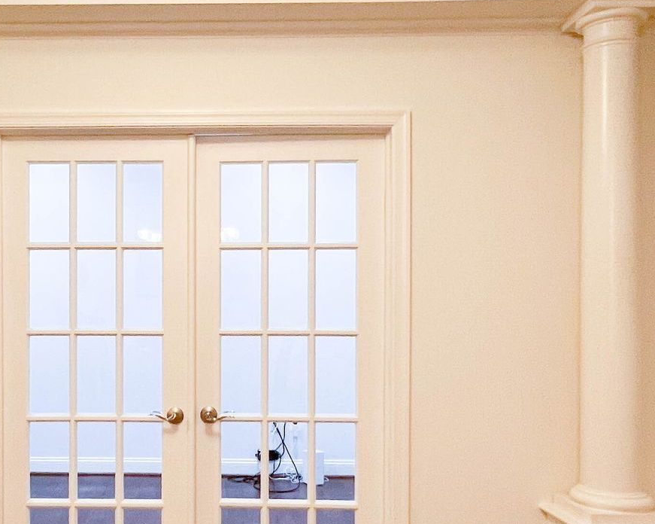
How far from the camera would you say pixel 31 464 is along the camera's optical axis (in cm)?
310

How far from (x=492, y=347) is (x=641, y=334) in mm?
513

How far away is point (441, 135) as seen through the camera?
3.22 meters

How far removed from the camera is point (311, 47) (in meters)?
3.14

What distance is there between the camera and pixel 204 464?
319cm

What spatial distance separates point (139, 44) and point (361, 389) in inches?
63.4

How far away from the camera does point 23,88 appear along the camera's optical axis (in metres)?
2.99

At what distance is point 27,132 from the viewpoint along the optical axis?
3.02 metres

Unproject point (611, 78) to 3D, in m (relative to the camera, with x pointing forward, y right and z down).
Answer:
(3.09, 0.99, -0.66)

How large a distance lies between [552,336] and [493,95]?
3.09 feet

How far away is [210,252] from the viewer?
3180 millimetres

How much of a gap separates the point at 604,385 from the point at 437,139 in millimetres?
1064

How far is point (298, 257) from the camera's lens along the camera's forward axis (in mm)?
3226

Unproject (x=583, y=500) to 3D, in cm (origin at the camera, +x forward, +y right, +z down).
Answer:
(310, 88, 84)

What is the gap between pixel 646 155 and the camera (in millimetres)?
3309

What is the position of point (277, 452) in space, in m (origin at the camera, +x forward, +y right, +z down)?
(3.23, -0.21, 0.75)

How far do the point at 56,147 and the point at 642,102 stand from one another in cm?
226

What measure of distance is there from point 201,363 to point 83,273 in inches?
23.2
